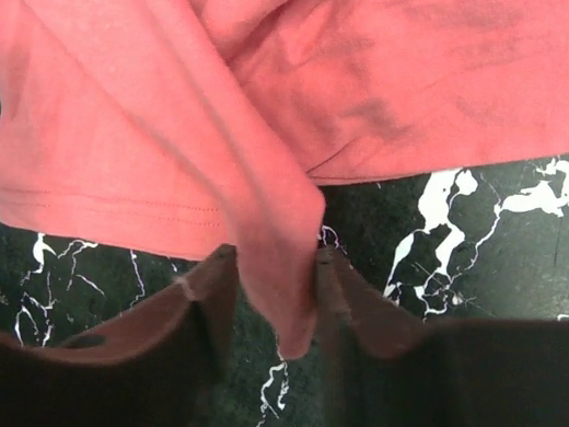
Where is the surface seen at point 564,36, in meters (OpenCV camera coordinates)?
(0.081, -0.051, 0.132)

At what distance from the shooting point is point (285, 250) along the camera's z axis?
155 millimetres

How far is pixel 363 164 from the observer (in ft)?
0.57

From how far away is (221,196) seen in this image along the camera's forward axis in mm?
175

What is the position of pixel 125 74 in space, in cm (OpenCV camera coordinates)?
(-6.0, -5.2, 17.9)

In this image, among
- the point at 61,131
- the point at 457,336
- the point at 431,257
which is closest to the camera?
the point at 457,336

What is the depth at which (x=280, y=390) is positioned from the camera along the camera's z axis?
0.21 metres

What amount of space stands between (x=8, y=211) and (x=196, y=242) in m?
0.10

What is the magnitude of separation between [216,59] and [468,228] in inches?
4.18

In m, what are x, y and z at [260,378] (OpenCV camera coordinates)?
(-0.010, 0.072, 0.209)

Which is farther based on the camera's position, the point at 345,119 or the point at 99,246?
the point at 99,246

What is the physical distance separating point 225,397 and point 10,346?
0.19 m

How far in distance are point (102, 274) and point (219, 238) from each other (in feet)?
0.22

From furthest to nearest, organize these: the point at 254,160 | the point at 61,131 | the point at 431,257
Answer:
the point at 61,131 > the point at 431,257 > the point at 254,160

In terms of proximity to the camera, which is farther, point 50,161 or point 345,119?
point 50,161

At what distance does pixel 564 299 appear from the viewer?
0.16 metres

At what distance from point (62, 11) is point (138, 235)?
3.73 inches

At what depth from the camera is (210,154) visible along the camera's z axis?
0.566 ft

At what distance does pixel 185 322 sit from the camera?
0.10m

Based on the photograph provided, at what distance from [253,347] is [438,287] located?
8.3 cm

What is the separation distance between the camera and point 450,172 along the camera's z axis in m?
0.17

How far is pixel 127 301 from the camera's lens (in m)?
0.23

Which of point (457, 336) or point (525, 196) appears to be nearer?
point (457, 336)
